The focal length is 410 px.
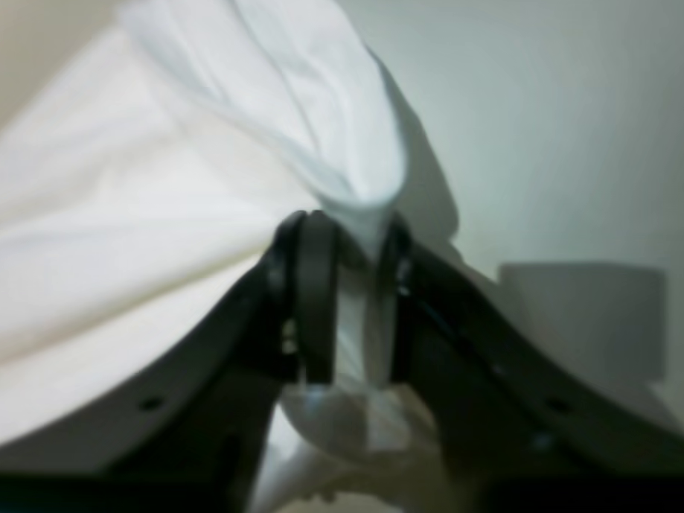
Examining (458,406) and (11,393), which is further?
(11,393)

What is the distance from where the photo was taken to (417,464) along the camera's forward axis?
4.76 inches

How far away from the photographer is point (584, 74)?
118 mm

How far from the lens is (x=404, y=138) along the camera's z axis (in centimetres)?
13.2

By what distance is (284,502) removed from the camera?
138 mm

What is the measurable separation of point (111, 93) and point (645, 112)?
17.2 cm

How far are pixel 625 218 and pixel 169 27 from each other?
154 millimetres

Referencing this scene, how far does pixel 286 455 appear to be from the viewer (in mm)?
131

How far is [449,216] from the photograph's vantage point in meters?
0.128

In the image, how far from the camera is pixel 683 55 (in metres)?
0.110

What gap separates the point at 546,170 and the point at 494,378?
0.085 metres

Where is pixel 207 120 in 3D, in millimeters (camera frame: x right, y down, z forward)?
(-42, -43, 132)

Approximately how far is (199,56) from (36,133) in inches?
2.73

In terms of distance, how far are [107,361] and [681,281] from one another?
7.22 inches

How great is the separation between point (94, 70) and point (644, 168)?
18.4 cm

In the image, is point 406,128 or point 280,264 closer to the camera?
point 280,264

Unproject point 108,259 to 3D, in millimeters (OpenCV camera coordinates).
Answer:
(-76, 1, 141)

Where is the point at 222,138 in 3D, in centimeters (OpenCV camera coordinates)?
(-3.7, -3.7, 13.1)

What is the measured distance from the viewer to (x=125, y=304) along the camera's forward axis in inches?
5.58

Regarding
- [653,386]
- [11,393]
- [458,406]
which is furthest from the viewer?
[11,393]

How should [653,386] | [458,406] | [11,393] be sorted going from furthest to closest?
[11,393], [653,386], [458,406]

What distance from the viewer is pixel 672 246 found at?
11.2cm
